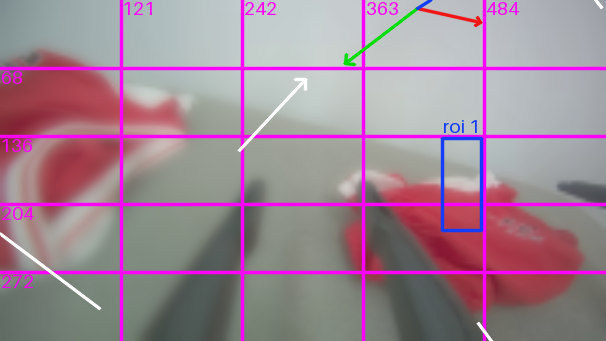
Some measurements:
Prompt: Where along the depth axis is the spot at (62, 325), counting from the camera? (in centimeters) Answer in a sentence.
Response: Its depth is about 12.3 centimeters.

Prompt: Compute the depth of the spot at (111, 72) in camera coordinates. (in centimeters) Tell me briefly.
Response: Depth: 52.6 centimeters.

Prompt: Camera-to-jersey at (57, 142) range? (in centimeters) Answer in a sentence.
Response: I'd say 16.8 centimeters.

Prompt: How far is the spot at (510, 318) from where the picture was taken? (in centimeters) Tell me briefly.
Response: Around 19.8 centimeters.

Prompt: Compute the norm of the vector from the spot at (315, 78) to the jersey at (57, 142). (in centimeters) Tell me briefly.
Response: Straight line: 47.4 centimeters.

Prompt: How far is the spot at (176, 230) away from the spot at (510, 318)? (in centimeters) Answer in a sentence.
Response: It's about 30.1 centimeters.

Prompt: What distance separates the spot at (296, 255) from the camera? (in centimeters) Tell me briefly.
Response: Maybe 18.9 centimeters.

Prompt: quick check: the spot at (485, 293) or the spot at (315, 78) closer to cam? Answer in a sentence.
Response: That would be the spot at (485, 293).

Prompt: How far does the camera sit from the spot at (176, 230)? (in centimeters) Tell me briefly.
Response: Roughly 18.0 centimeters.

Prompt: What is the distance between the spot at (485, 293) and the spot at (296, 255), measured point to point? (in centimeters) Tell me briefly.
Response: About 14.2 centimeters apart.

